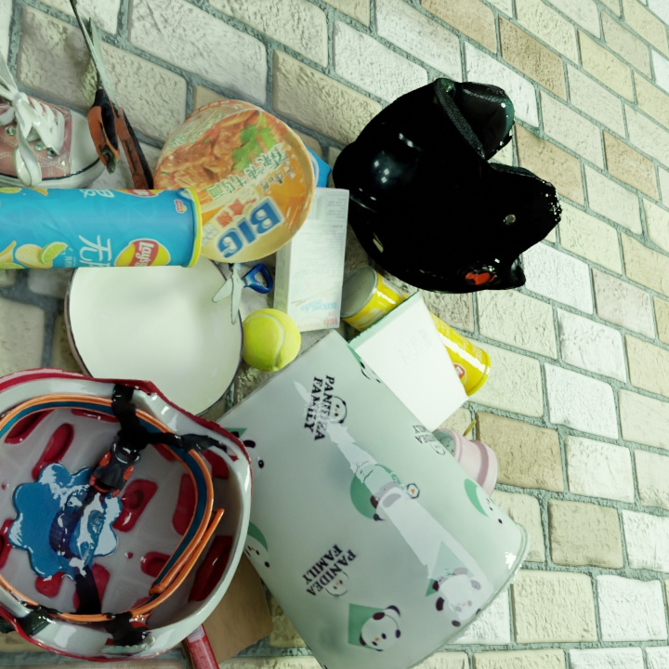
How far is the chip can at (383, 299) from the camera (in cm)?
102.7
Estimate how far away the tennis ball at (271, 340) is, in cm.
88.0
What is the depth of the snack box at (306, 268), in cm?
93.5
